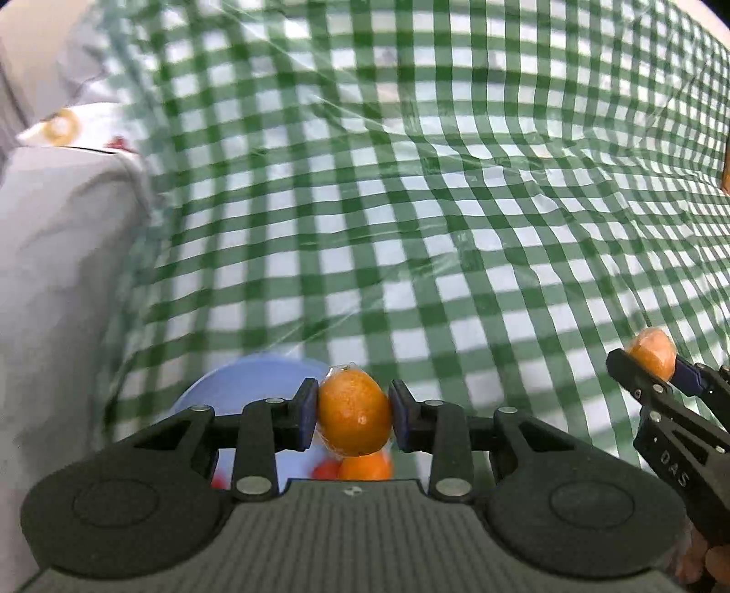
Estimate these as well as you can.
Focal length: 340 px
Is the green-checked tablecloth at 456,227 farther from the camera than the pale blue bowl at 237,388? yes
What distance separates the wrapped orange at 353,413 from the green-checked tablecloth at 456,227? about 31.9 centimeters
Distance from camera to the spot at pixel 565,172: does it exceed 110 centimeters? no
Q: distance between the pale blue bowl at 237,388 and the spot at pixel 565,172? about 55.3 centimeters
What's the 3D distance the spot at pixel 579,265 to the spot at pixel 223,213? about 47.0 centimeters
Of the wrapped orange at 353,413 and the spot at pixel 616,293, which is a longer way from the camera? the spot at pixel 616,293
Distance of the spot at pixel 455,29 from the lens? about 36.2 centimeters
